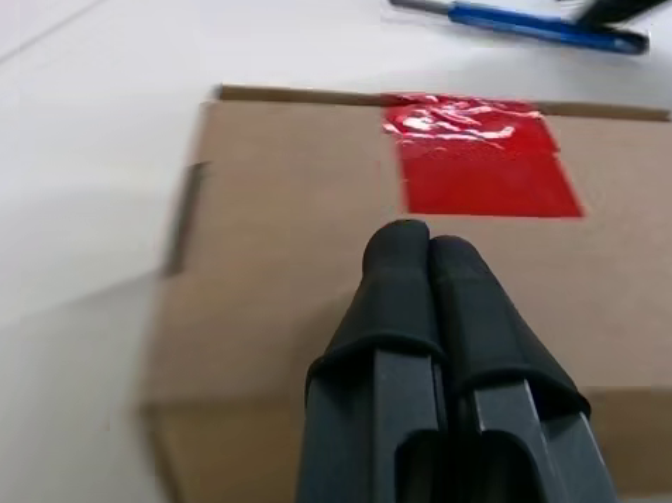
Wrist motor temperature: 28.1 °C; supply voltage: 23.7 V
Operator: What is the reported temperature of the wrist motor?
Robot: The reported wrist motor temperature is 28.1 °C.
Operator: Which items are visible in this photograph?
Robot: A brown cardboard box, a piece of red tape, a blue and grey object, and a pair of black gripper fingers are visible on or above a white surface.
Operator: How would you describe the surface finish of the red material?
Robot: Glossy and partly wrinkled
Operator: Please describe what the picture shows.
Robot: The picture shows a black two-fingered gripper positioned above a brown cardboard box with red tape on it, resting on a white surface with a partly visible blue object behind it.
Operator: Range to the red tape at (482, 165)?
Robot: Looks like 5.5 inches.
